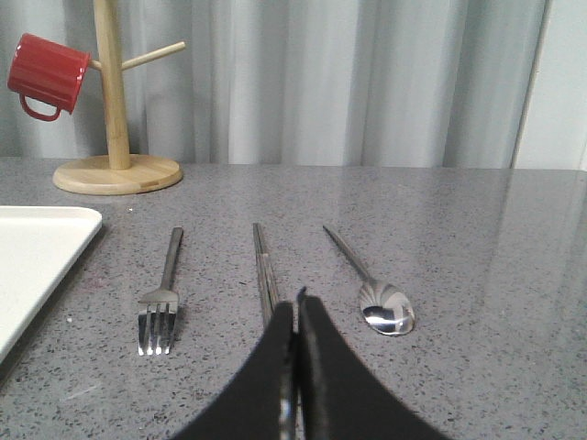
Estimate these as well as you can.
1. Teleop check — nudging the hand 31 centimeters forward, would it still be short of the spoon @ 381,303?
no
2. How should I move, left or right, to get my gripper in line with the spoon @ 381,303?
right
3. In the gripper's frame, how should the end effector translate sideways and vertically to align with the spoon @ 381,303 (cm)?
5.7 centimeters right and 9.8 centimeters down
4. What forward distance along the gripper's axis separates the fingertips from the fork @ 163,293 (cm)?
16.7 centimeters
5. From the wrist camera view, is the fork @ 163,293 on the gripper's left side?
yes
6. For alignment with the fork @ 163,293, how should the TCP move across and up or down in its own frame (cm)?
9.0 centimeters left and 8.9 centimeters down
